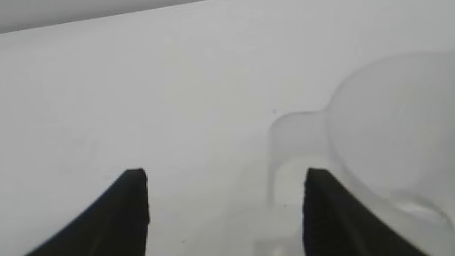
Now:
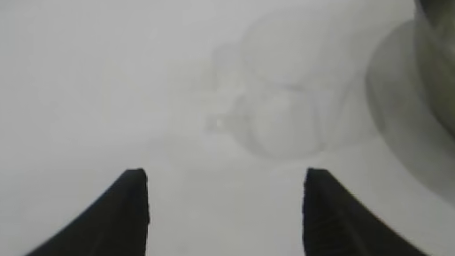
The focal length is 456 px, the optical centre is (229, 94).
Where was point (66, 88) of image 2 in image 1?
[44, 169]
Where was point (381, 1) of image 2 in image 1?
out of view
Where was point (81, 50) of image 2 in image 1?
[79, 115]
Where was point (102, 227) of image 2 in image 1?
on the gripper
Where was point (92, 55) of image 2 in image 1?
[92, 122]
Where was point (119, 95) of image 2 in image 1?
hidden
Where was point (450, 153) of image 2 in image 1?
out of view
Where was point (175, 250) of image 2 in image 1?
out of view
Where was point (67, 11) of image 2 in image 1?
[74, 62]
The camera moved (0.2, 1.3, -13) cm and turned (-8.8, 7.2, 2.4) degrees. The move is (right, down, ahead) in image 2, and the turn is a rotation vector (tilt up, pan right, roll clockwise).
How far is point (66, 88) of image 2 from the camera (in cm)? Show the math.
Same point in image 1: (44, 169)
Lens distortion: small
Corrected for the turn = (44, 169) rotated by (8.8, -7.2, -2.4) degrees = (-21, 110)
Parallax in x = -21 - 66 = -87 px
Pixels from centre = -21 - 229 = -250 px
Depth = (focal length * move right - pixels from centre * move ahead) / parallax = (456 * 0.2 - (-250) * (-13)) / (-87) = (91.2 - 3250) / (-87) = -3158.8 / (-87) = 36.3 cm
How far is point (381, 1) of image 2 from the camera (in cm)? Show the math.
Same point in image 1: out of view, so can't triangulate
Depth: about 41.2 cm
